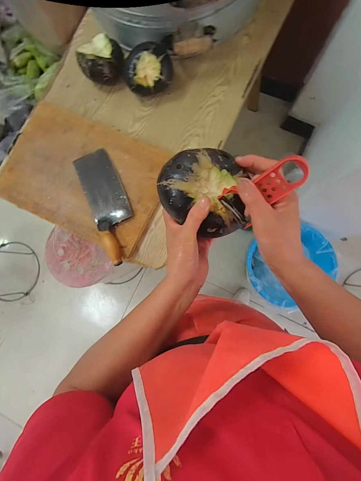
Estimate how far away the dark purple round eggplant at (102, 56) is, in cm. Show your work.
Opposite edges: (100, 33), (100, 85)
Actual size: about 15.2 cm
Size in the image = 85 - 33 = 52 px
Focal length: about 230 px
Depth = focal length * actual size / size in the image = 230 * 15.2 / 52 = 67.2 cm
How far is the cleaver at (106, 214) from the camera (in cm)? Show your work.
Opposite edges: (82, 156), (121, 263)
Actual size: about 30.9 cm
Size in the image = sqrt((121 - 82)^2 + (263 - 156)^2) = 114 px
Depth = focal length * actual size / size in the image = 230 * 30.9 / 114 = 62.3 cm
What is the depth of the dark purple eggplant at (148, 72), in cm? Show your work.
Opposite edges: (148, 42), (148, 96)
Actual size: about 15.1 cm
Size in the image = 96 - 42 = 54 px
Depth = focal length * actual size / size in the image = 230 * 15.1 / 54 = 64.3 cm
